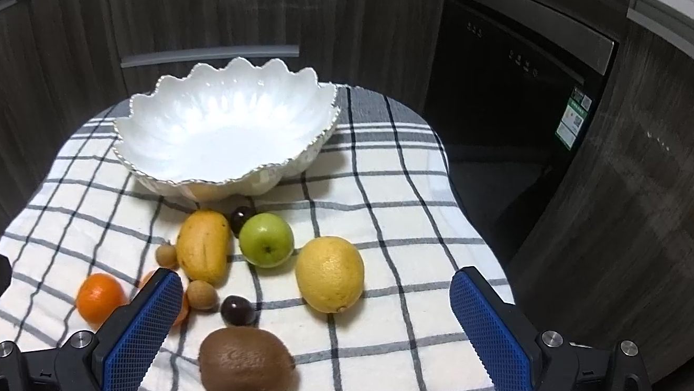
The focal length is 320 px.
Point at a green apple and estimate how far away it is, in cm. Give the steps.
Position in the image: (266, 239)
Edges: (246, 221), (285, 260)
Span in the image = sqrt((285 - 246)**2 + (260 - 221)**2) = 55 px
Physical span ~ 4.7 cm
Depth = focal length * physical span / span in the image = 320 * 4.7 / 55 = 27.3 cm
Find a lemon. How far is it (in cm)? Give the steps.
Position in the image: (330, 264)
Edges: (329, 236), (329, 313)
Span in the image = 313 - 236 = 77 px
Physical span ~ 5.8 cm
Depth = focal length * physical span / span in the image = 320 * 5.8 / 77 = 24.1 cm
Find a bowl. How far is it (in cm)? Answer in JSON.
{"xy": [213, 134], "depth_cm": 43.8}
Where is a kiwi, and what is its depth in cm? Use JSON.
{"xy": [246, 364], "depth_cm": 16.9}
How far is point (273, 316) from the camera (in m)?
0.24
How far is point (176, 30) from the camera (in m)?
0.82
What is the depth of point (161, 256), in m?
0.26
